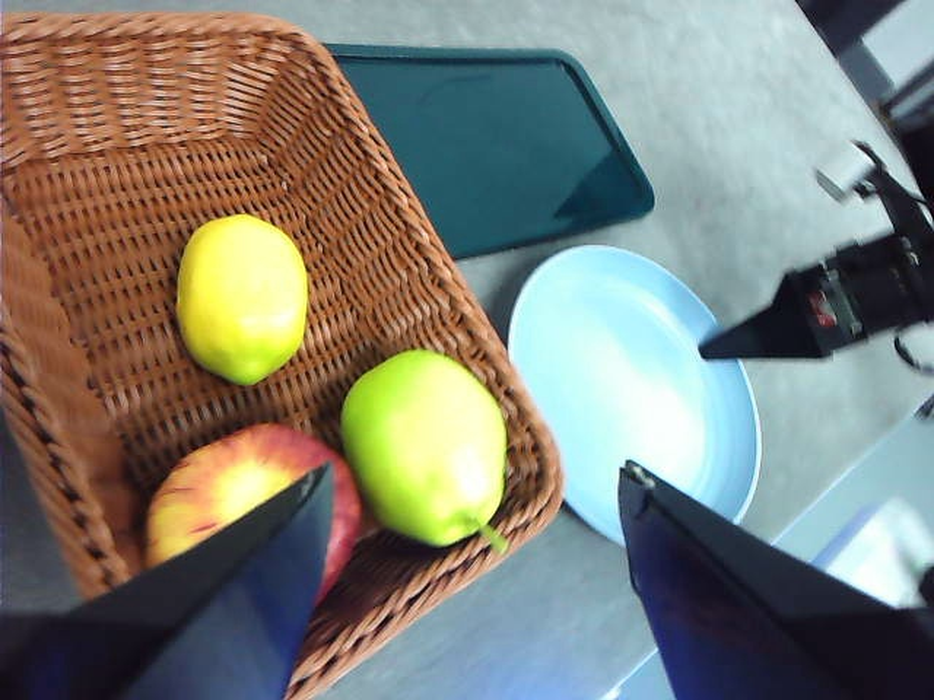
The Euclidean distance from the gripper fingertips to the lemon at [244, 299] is 18cm.
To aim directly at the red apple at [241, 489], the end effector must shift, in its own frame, down.
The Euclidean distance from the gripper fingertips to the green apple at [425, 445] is 14cm.
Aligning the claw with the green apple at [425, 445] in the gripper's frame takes 2cm left and 6cm down.
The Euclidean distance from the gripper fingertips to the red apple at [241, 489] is 13cm.
